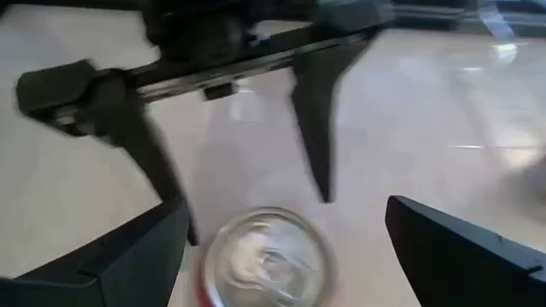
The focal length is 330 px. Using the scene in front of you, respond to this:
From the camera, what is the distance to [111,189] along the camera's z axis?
0.276 metres

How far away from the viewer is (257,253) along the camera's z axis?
259 millimetres

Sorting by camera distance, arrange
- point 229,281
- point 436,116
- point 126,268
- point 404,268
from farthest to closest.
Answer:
point 436,116
point 229,281
point 404,268
point 126,268

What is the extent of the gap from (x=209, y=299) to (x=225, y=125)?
0.527 feet

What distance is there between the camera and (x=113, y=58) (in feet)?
1.181

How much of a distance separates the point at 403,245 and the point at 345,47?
0.351 feet

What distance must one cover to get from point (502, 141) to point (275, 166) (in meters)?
0.238

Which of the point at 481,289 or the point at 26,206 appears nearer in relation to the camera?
the point at 481,289

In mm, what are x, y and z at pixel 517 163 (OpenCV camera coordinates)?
(240, 10, 329)

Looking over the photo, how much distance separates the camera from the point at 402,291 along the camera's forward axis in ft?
0.832

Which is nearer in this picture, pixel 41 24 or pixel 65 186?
pixel 65 186

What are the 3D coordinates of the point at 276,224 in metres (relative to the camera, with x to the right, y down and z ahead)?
(0.002, 0.060, 0.273)

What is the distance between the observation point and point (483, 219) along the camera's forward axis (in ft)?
0.959

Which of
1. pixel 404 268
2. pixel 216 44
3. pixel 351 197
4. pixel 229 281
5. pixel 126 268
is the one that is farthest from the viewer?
pixel 351 197

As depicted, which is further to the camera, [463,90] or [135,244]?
[463,90]

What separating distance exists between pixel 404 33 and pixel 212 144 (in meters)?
0.294

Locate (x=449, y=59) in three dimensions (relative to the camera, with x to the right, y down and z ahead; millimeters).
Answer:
(215, -114, 405)

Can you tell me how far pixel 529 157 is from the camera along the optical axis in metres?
0.334

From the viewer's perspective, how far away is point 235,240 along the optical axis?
0.263 meters

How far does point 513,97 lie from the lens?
0.378 metres

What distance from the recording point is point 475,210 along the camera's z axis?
0.973ft

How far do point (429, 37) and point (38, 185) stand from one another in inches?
18.40

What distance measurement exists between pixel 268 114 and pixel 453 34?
0.929 feet
